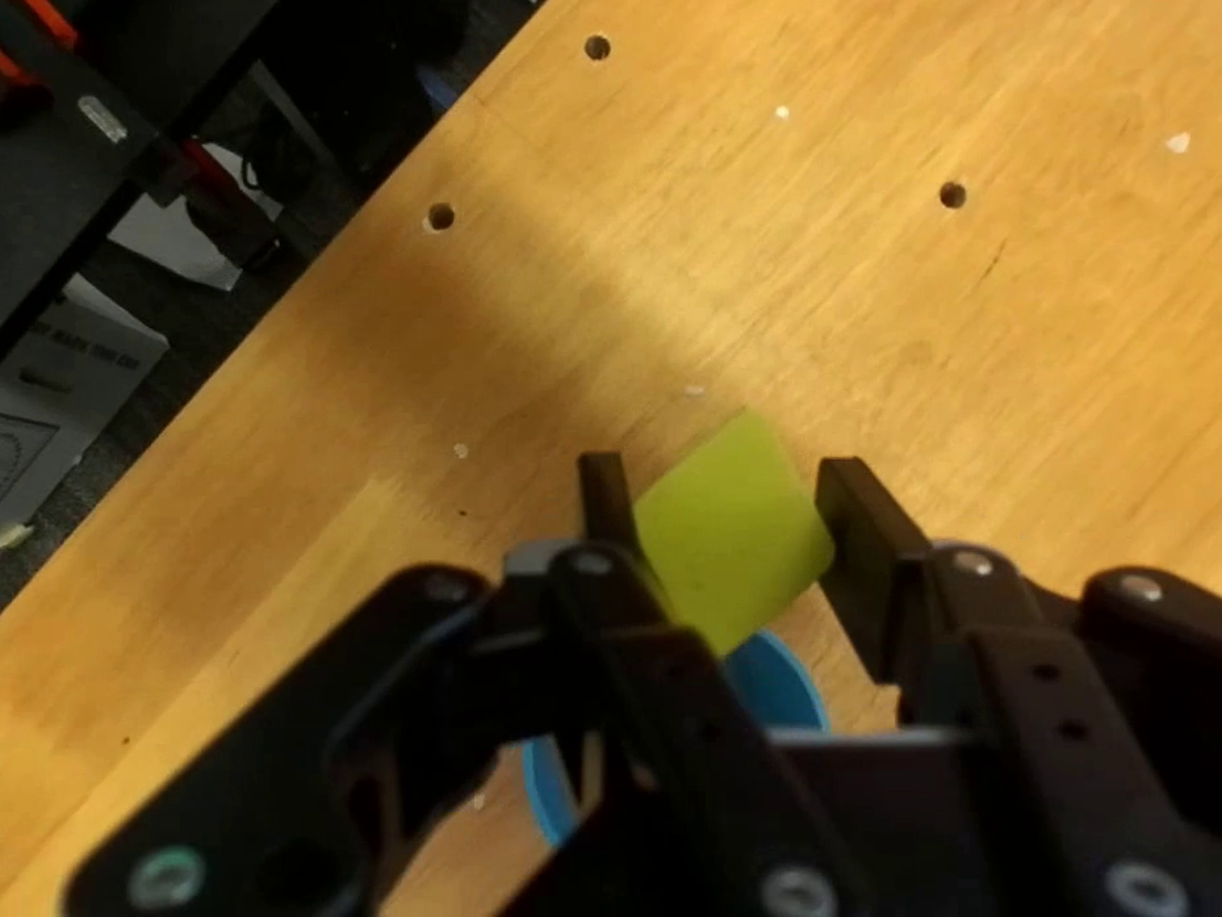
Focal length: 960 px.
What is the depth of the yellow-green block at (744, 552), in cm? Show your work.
Actual size ≈ 3.0 cm
Opposite edges: (675, 466), (786, 605)
Apparent size = √((786 - 675)² + (605 - 466)²) = 178 px
Depth = focal length × actual size / apparent size = 960 × 3.0 / 178 = 16.2 cm
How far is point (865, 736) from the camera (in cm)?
9.8
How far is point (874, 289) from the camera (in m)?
0.324
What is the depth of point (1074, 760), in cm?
8.5
